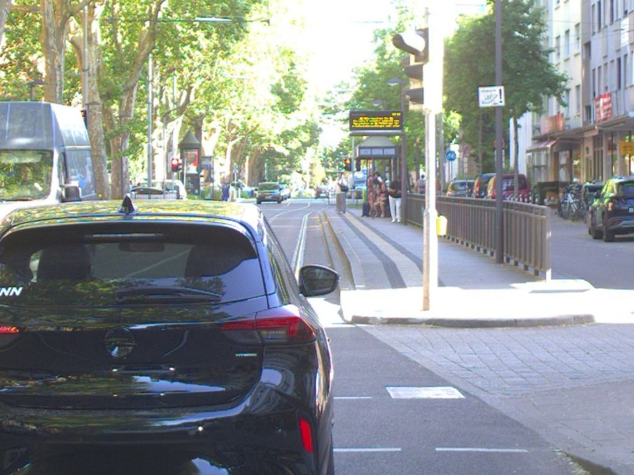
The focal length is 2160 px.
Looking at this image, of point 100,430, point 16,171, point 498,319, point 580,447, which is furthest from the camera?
point 16,171

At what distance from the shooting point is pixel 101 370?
26.5ft

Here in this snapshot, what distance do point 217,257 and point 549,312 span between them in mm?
14374

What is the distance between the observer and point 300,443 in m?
8.17

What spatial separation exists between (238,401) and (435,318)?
14.3 m

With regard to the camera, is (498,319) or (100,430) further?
(498,319)

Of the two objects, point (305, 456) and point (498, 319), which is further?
point (498, 319)

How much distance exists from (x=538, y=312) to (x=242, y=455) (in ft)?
48.2

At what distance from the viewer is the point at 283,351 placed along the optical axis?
8273mm

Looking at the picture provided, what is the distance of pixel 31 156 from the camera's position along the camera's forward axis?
29433 millimetres

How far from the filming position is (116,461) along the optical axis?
8054 mm

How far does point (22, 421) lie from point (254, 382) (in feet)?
2.90

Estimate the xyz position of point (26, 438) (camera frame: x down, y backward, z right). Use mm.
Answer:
(753, -8100, -1093)

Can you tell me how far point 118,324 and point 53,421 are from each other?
1.49ft

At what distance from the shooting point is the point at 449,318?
2212 cm

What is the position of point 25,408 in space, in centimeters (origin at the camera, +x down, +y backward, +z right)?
(64, -805, -109)

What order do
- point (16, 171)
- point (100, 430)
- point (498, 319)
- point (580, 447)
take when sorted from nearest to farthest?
point (100, 430) < point (580, 447) < point (498, 319) < point (16, 171)

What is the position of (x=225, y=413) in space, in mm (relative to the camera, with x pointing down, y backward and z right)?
(655, -8099, -345)

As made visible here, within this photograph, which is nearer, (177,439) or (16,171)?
(177,439)

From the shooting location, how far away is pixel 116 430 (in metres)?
8.06

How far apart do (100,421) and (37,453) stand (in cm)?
36

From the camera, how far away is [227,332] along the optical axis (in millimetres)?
8063

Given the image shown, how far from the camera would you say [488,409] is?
14598 millimetres
